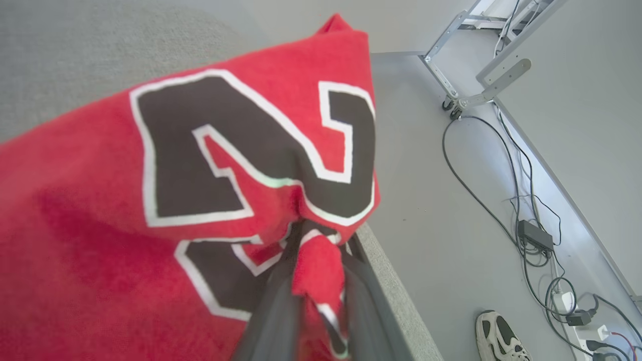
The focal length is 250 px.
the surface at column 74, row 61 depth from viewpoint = 6.4 inches
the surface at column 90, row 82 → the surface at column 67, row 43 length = 1.7 inches
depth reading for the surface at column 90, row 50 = 6.7 inches
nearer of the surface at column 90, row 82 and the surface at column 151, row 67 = the surface at column 90, row 82
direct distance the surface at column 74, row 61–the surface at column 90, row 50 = 0.6 inches
